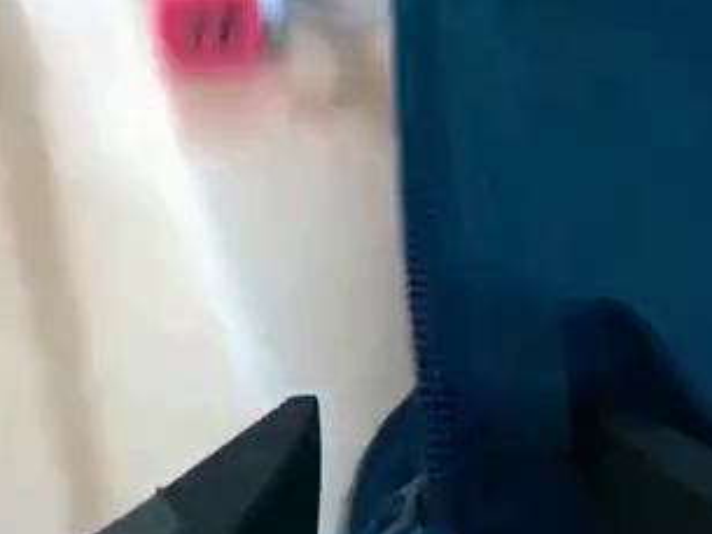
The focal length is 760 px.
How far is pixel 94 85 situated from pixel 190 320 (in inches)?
3.87

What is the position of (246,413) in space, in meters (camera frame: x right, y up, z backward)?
(-0.026, -0.035, -0.181)

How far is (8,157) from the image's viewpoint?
9.08 inches

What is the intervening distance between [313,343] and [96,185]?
8.4cm

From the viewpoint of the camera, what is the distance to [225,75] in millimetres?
254

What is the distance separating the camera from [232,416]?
181 mm

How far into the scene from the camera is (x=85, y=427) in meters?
0.178

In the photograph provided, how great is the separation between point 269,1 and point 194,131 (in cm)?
6.7

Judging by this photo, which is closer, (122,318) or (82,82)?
(122,318)

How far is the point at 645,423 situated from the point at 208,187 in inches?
6.27

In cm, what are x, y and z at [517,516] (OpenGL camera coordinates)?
(2.1, -3.2, -9.5)

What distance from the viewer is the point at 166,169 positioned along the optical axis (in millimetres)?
229

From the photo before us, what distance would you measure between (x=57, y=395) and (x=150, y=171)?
0.075 metres

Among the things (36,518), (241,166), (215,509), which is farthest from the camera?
(241,166)

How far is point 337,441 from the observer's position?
6.98 inches

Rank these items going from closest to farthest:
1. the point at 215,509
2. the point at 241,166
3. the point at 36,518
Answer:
the point at 215,509 < the point at 36,518 < the point at 241,166

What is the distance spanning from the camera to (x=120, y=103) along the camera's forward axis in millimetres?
245

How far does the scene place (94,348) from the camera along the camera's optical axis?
19.2cm

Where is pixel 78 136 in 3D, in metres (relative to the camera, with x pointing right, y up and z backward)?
(-0.084, 0.039, -0.236)

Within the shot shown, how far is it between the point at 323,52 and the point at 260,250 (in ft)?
0.281

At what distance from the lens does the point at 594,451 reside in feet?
0.324

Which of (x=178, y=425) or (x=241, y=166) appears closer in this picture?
(x=178, y=425)

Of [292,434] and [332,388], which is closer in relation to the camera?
[292,434]
